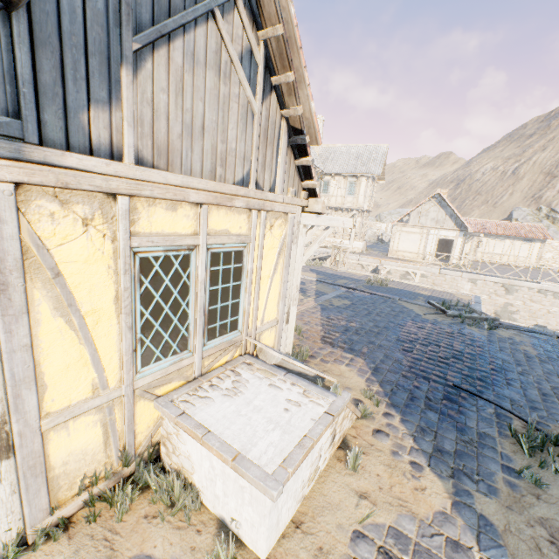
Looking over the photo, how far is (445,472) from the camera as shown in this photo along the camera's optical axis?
3.41 m

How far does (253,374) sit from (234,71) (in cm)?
361

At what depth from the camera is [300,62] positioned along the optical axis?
333 cm

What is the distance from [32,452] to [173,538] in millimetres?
1380

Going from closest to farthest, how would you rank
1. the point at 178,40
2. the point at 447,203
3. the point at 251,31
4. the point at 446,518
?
the point at 178,40
the point at 446,518
the point at 251,31
the point at 447,203

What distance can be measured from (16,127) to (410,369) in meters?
6.59

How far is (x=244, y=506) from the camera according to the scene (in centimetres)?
240

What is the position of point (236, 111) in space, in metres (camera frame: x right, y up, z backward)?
(-0.50, 1.93, -3.20)

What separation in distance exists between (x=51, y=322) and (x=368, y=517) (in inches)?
130

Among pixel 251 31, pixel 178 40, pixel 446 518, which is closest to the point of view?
pixel 178 40

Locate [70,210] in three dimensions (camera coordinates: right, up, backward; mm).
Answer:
(-1563, 519, -2088)

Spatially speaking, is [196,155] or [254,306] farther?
[254,306]

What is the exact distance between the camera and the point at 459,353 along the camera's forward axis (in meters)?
6.79

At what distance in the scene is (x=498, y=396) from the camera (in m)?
5.11

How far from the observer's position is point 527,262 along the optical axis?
29000mm

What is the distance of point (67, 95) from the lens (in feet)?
6.42

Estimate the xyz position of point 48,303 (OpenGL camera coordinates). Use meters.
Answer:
(-1.73, -0.18, -2.10)

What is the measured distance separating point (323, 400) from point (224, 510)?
1450 millimetres

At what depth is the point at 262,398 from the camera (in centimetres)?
325

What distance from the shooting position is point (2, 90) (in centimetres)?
170

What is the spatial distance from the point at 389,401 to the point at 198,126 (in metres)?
4.83

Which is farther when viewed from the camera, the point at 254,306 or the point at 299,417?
the point at 254,306

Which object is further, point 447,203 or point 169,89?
point 447,203
